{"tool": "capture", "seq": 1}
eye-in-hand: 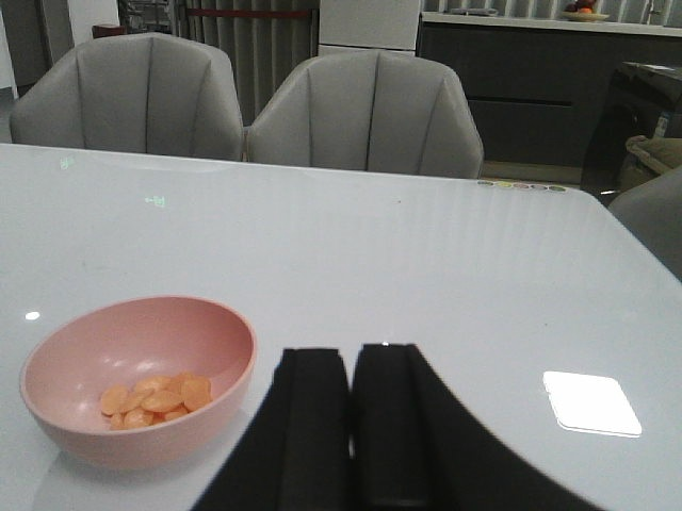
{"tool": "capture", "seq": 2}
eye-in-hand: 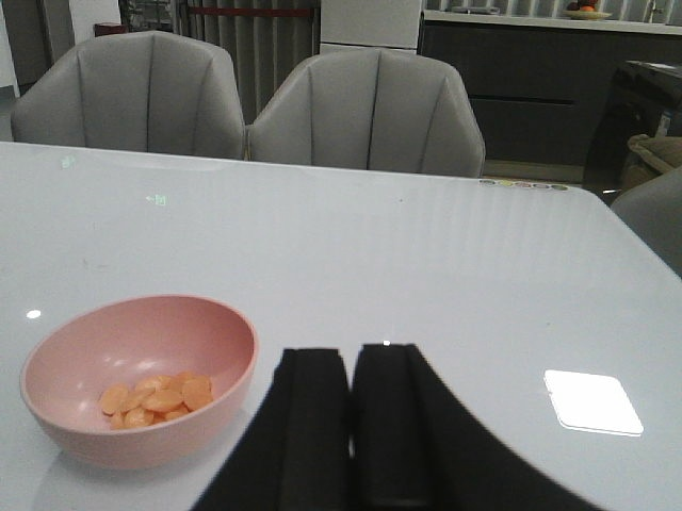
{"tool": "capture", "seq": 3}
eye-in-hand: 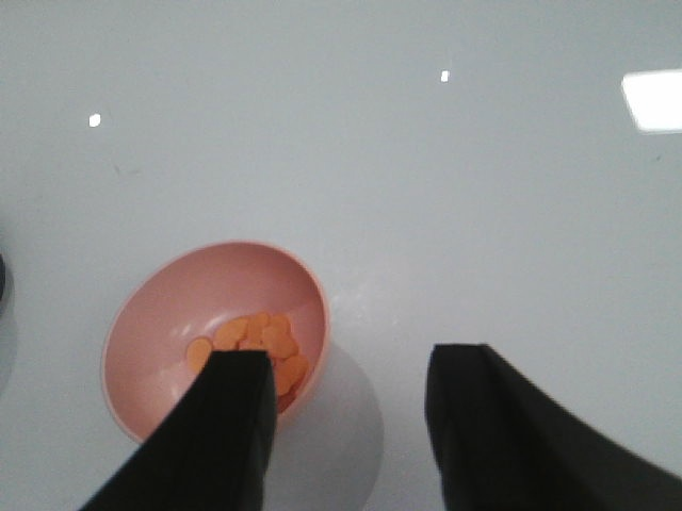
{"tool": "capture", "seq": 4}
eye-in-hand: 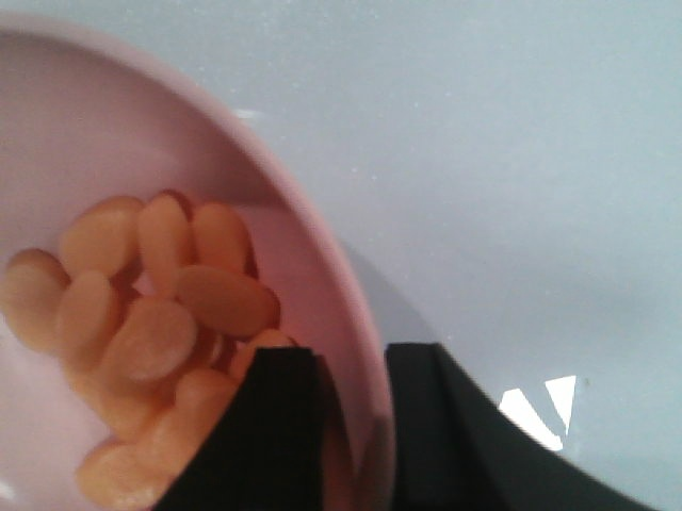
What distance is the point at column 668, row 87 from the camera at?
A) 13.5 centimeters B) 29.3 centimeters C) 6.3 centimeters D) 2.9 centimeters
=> A
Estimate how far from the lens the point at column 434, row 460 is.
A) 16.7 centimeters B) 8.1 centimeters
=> B
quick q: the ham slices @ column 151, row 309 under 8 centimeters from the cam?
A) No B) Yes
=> A
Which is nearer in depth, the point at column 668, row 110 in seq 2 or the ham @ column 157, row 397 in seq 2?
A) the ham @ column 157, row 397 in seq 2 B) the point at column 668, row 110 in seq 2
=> A
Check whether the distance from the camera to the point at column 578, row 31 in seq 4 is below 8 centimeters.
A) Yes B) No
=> B
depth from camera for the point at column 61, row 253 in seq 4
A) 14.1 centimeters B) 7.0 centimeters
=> A
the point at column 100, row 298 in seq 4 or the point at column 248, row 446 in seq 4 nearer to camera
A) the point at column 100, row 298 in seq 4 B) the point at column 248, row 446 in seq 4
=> B
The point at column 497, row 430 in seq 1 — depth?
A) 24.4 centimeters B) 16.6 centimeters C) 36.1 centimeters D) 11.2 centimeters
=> C
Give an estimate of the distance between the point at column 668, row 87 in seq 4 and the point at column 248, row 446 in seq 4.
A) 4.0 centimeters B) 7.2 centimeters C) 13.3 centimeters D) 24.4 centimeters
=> C
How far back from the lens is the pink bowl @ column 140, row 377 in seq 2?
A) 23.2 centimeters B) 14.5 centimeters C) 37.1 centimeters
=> C
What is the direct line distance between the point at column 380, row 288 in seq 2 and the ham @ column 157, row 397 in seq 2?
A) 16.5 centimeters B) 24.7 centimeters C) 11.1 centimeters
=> B
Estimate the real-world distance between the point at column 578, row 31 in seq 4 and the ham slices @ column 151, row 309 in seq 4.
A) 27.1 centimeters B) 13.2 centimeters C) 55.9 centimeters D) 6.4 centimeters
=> B
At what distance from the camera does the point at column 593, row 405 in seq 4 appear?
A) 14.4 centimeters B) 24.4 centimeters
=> A
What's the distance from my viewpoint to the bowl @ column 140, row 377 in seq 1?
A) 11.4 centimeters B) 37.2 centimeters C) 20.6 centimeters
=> B
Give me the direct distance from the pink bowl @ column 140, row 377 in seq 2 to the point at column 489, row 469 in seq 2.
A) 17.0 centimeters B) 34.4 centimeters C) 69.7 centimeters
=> B
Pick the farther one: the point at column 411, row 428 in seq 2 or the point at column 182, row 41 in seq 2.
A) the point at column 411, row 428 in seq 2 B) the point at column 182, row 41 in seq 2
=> B
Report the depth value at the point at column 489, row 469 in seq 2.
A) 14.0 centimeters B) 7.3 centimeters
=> B
